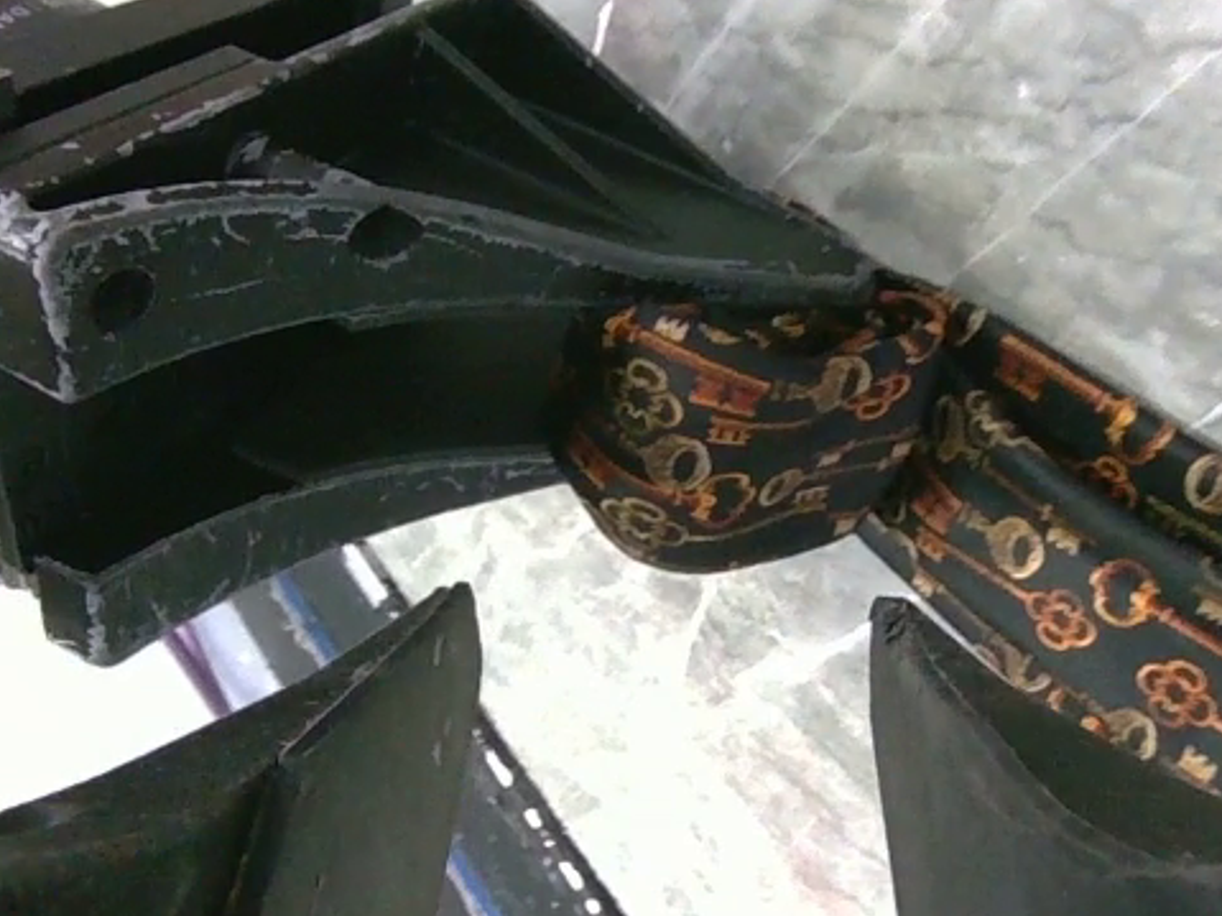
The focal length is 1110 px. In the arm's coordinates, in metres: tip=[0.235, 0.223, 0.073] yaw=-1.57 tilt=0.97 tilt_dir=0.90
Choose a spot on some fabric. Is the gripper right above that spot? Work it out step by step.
Fabric: pixel (1213, 621)
Where the gripper would land: (928, 518)
Gap right in the picture ~ 0.047 m
Gap up in the picture ~ -0.002 m
Picture right, in the arm's axes = (cos(yaw), sin(yaw)) = (cos(-1.57), sin(-1.57)) = (0.001, -1.000)
Picture up, in the arm's axes = (-sin(yaw), cos(yaw)) = (1.000, 0.001)
Move = gap right * picture right + gap up * picture up = 0.047 * (0.001, -1.000) + (-0.002) * (1.000, 0.001) = (-0.002, -0.047) m
Goal = tip + move = (0.235, 0.223) + (-0.002, -0.047) = (0.233, 0.176) m
Length of the move = sqrt((-0.002)**2 + (-0.047)**2) = 0.047 m
Lined up (within 0.02 m)? 0.047 >= 0.02, so no
